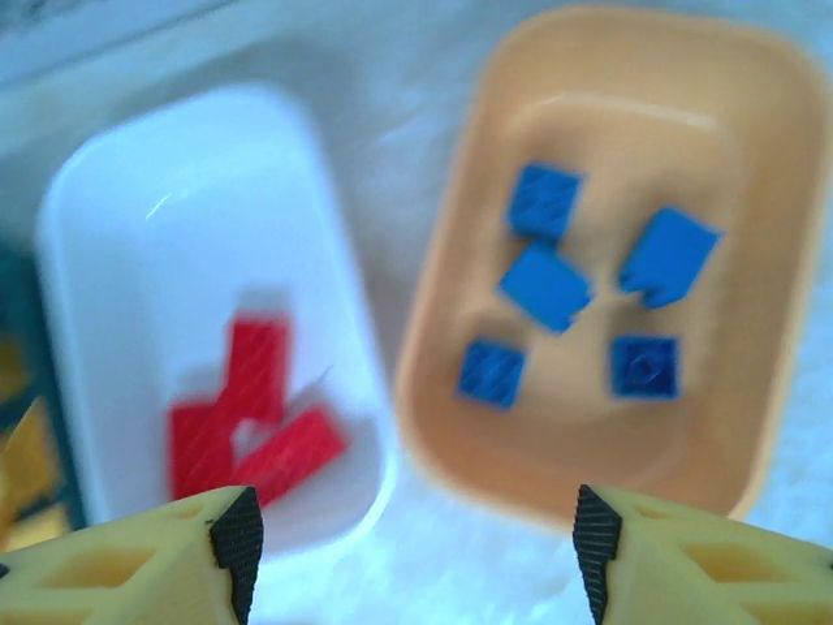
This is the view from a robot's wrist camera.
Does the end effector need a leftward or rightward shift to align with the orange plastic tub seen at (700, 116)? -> right
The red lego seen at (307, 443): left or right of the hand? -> left
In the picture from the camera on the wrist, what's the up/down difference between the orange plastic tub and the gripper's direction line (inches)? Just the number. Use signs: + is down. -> -2.0
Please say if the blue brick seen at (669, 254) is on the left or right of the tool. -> right
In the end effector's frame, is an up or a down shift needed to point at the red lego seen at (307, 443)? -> down
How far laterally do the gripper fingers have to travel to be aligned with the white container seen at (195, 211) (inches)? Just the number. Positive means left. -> +5.6
